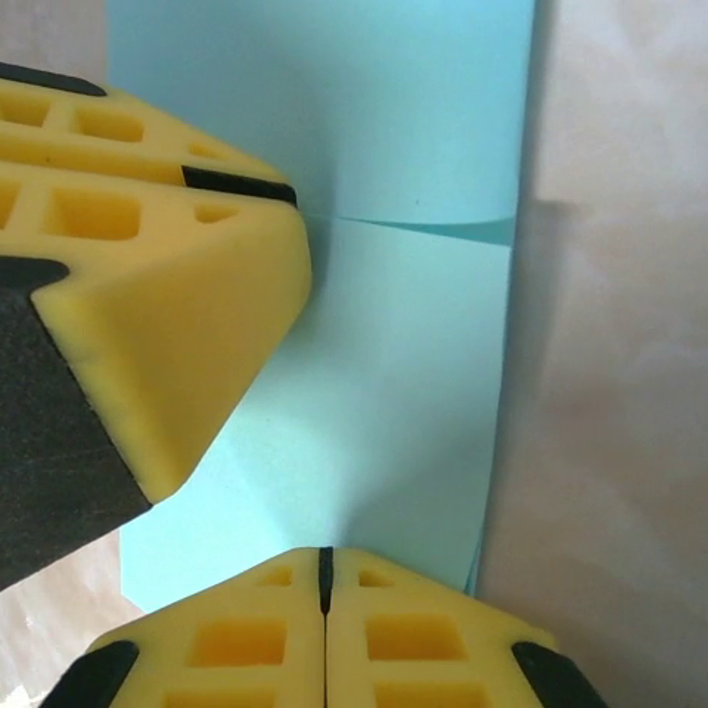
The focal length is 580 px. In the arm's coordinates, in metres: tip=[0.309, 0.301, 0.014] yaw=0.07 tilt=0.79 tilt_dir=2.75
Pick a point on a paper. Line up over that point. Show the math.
Paper: at (398, 370)
Spot straight below the gripper: (344, 570)
Error right in the picture ≈ 0.010 m
Error up in the picture ≈ 0.034 m
Picture right, in the arm's axes = (cos(yaw), sin(yaw)) = (cos(0.07), sin(0.07)) = (0.998, 0.070)
Picture up, in the arm's axes = (-sin(yaw), cos(yaw)) = (-0.070, 0.998)
Move = error right · picture right + error up · picture up = 0.010 · (0.998, 0.070) + 0.034 · (-0.070, 0.998) = (0.008, 0.035) m
Goal = tip + move = (0.309, 0.301) + (0.008, 0.035) = (0.317, 0.336) m
Length of the move = √(0.008² + 0.035²) = 0.036 m
Lined up already (within 0.02 m)? 0.036 ≥ 0.02, so no
